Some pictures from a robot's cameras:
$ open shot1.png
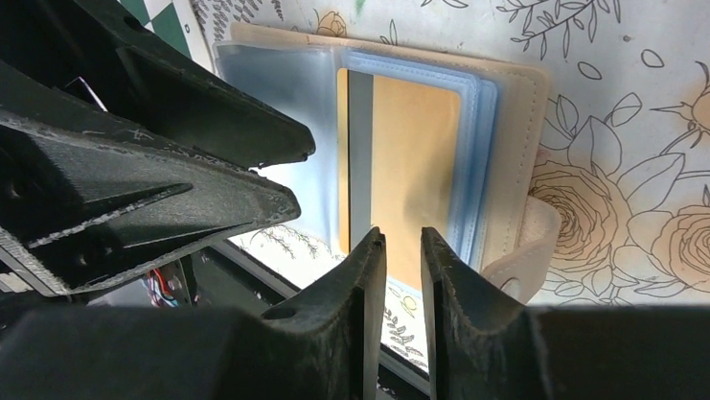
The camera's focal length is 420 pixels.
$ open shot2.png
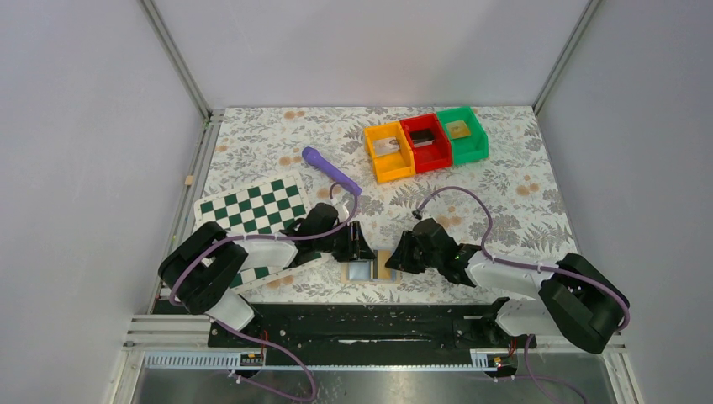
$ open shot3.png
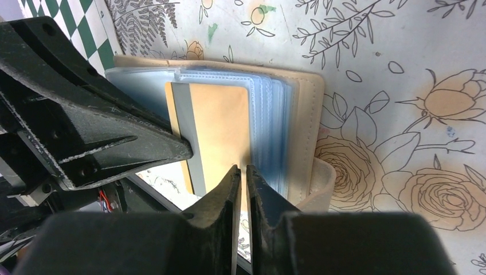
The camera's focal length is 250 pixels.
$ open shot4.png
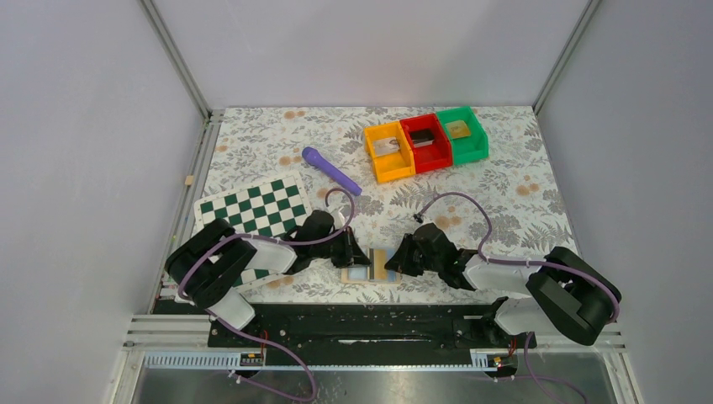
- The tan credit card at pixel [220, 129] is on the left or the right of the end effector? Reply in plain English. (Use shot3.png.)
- Left.
